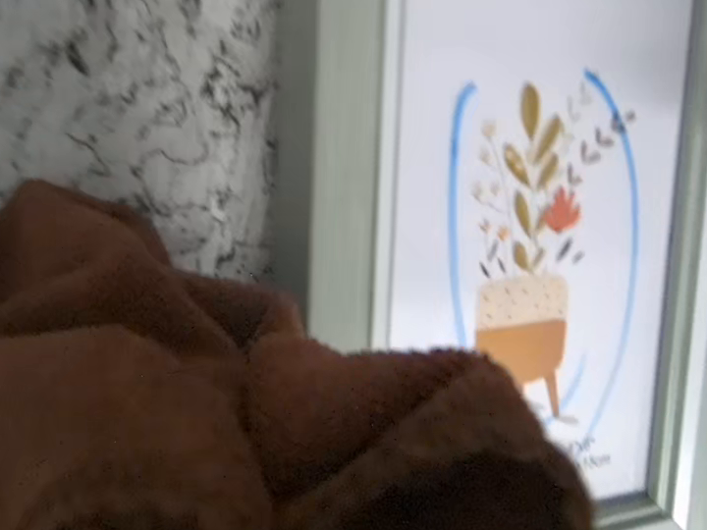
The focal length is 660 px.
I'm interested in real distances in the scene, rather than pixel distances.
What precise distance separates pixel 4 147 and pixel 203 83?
1.75 inches

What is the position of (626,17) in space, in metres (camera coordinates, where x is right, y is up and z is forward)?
(0.070, 0.062, 0.183)

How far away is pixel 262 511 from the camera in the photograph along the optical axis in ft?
0.238

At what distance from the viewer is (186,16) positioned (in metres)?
0.134

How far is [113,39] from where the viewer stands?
0.128 metres

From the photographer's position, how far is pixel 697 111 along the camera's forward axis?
200 millimetres

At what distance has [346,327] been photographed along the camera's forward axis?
0.528 feet

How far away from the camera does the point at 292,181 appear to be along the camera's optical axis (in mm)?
151

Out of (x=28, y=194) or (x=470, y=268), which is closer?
(x=28, y=194)

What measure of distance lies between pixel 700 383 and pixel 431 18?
5.27 inches

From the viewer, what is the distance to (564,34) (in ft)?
0.573

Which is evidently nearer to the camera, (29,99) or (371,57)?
(29,99)

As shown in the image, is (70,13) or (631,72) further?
(631,72)

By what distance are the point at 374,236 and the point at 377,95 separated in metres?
0.031

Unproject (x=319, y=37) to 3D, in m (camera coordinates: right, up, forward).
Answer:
(-0.008, 0.046, 0.139)

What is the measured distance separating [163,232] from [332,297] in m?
0.042

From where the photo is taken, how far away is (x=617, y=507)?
8.82 inches
